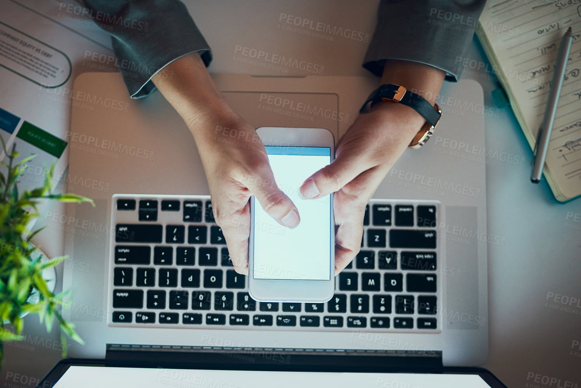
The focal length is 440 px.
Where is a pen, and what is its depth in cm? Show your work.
Location: (552, 107)
Opposite edges: (534, 182), (569, 28)
Span in pixels = √((569 − 534)² + (182 − 28)²) = 158 px
Physical span ≈ 13.3 cm
Depth = focal length × physical span ÷ span in pixels = 440 × 13.3 ÷ 158 = 37.0 cm
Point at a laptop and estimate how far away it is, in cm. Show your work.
Location: (189, 257)
Opposite edges: (46, 213), (485, 246)
Span in pixels = √((485 − 46)² + (246 − 213)²) = 440 px
Physical span ≈ 36.5 cm
Depth = focal length × physical span ÷ span in pixels = 440 × 36.5 ÷ 440 = 36.5 cm
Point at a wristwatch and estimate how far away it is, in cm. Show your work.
Location: (411, 103)
Opposite edges: (376, 88), (435, 126)
Span in pixels = √((435 − 376)² + (126 − 88)²) = 70 px
Physical span ≈ 5.7 cm
Depth = focal length × physical span ÷ span in pixels = 440 × 5.7 ÷ 70 = 35.8 cm
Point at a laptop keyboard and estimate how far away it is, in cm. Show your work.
Location: (214, 295)
Opposite edges: (111, 265), (437, 279)
Span in pixels = √((437 − 111)² + (279 − 265)²) = 326 px
Physical span ≈ 26.9 cm
Depth = focal length × physical span ÷ span in pixels = 440 × 26.9 ÷ 326 = 36.3 cm
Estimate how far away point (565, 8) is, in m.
0.384
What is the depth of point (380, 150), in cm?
35.7
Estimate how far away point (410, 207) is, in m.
0.369
